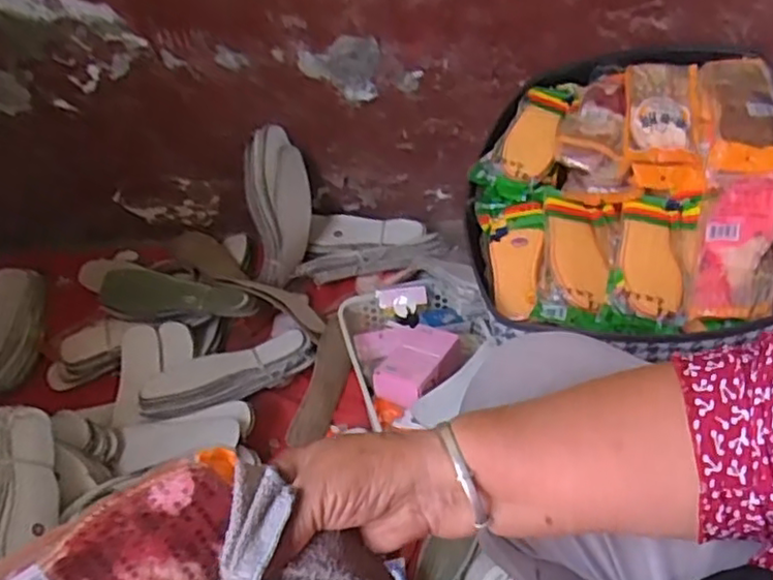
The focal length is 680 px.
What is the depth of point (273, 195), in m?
1.00
